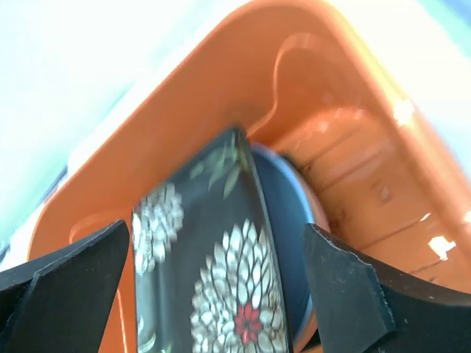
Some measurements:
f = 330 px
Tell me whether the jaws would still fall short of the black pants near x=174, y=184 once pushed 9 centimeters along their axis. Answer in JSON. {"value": null}
Find a blue plate. Give the pixel, then the depth in centimetres. Answer in JSON. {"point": [290, 215], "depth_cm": 24.6}
